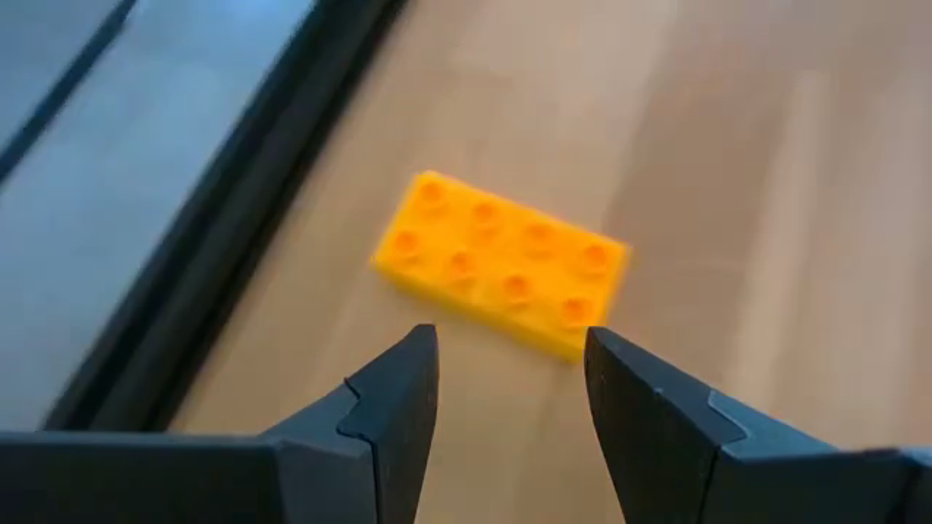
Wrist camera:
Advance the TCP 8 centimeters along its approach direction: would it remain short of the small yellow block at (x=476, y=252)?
no
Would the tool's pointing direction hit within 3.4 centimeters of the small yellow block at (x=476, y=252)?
yes
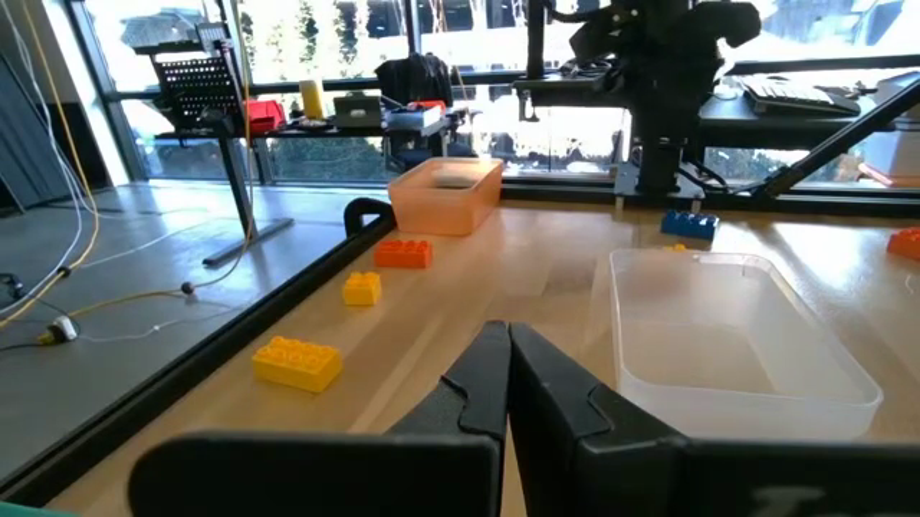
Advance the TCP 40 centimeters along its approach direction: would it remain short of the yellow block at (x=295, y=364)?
no
